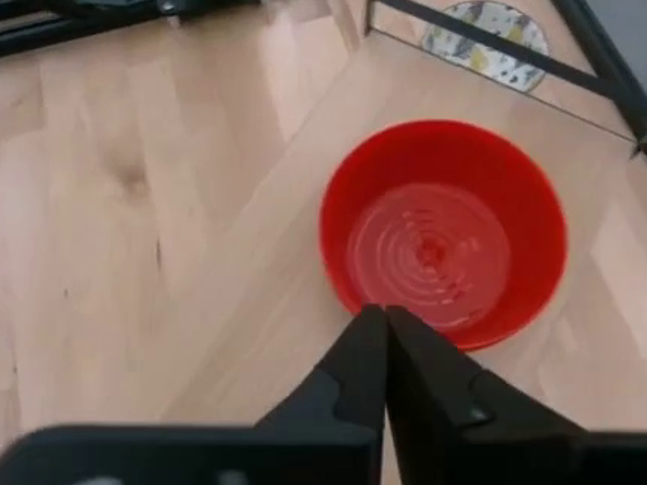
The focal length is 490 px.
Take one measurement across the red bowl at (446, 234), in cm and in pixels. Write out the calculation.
Physical size ~ 12.4 cm
Opposite edges: (327, 190), (563, 269)
Apparent size = sqrt((563 - 327)**2 + (269 - 190)**2) = 249 px
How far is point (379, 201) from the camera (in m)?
0.289
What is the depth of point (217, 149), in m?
0.501
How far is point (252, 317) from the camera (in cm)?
30.6
